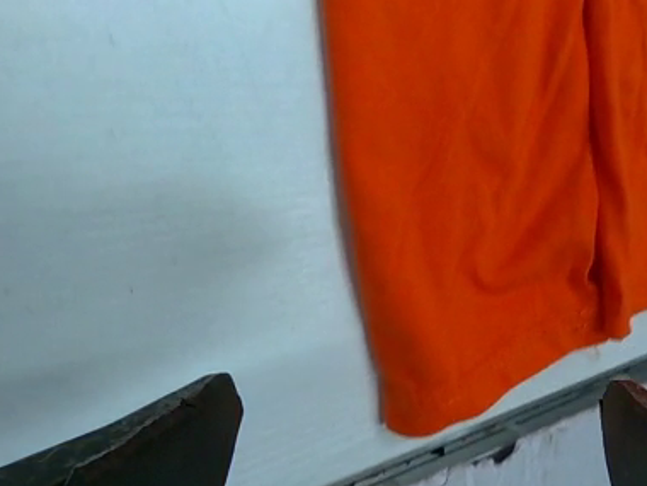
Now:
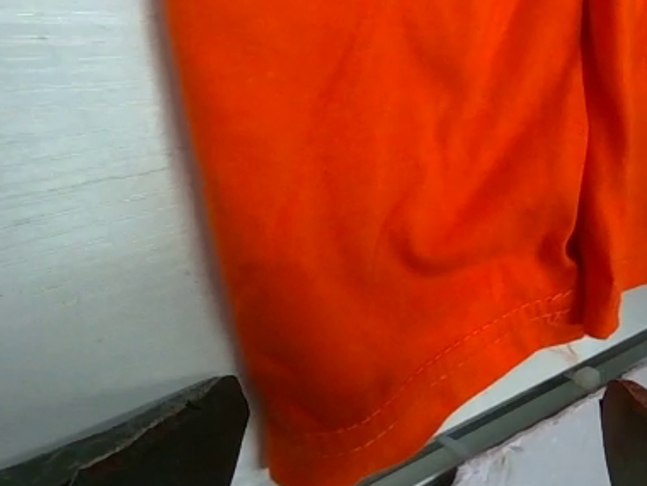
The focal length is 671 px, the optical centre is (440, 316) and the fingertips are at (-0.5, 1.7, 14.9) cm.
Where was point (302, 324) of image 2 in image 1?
[408, 321]
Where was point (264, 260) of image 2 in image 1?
[386, 281]
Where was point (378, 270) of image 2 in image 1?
[457, 290]
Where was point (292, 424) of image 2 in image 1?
[401, 387]
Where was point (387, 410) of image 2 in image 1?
[463, 382]
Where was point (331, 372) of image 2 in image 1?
[426, 353]
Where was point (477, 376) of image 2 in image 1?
[527, 365]
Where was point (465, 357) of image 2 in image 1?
[517, 351]
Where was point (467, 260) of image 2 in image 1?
[517, 284]
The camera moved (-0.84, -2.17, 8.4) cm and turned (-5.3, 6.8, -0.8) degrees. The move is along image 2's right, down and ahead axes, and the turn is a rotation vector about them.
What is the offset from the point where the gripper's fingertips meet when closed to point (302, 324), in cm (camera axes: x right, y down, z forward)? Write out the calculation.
In image 1: (408, 321)
Lens distortion: small
Without the rotation = (408, 321) rotated by (5.3, -6.8, 0.8) degrees = (327, 257)
Shift in y = 257 − 324 = -67 px
Pixels from centre = 257 − 316 = -59 px
Depth = (focal length × move down − pixels from centre × move ahead) ÷ shift = (671 × (-2.17) − (-59) × 8.4) ÷ (-67) = (-1456.07 − (-495.6)) ÷ (-67) = -960.47 ÷ (-67) = 14.3 cm
Right of the camera = (x − centre x) × depth ÷ focal length = (302 − 440) × 14.3 ÷ 671 = -2.9 cm
Down from the camera = (y − centre y) × depth ÷ focal length = (324 − 316) × 14.3 ÷ 671 = 0.2 cm
From the fingertips = (right, down, depth) − fingertips = (-2.9, 0.2, 14.3) − (-0.5, 1.7, 14.9) = (-2.4, -1.5, -0.6) cm
Is that point where the fingertips would close? maybe
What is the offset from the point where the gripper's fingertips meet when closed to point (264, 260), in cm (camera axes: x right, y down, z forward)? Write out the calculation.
In image 1: (386, 281)
Lens distortion: small
Without the rotation = (386, 281) rotated by (5.3, -6.8, 0.8) degrees = (305, 216)
Shift in y = 216 − 260 = -44 px
Pixels from centre = 216 − 316 = -100 px
Depth = (focal length × move down − pixels from centre × move ahead) ÷ shift = (671 × (-2.17) − (-100) × 8.4) ÷ (-44) = (-1456.07 − (-840)) ÷ (-44) = -616.07 ÷ (-44) = 14.0 cm
Right of the camera = (x − centre x) × depth ÷ focal length = (264 − 440) × 14.0 ÷ 671 = -3.7 cm
Down from the camera = (y − centre y) × depth ÷ focal length = (260 − 316) × 14.0 ÷ 671 = -1.2 cm
From the fingertips = (right, down, depth) − fingertips = (-3.7, -1.2, 14.0) − (-0.5, 1.7, 14.9) = (-3.2, -2.9, -0.9) cm
Is that point where the fingertips would close? no
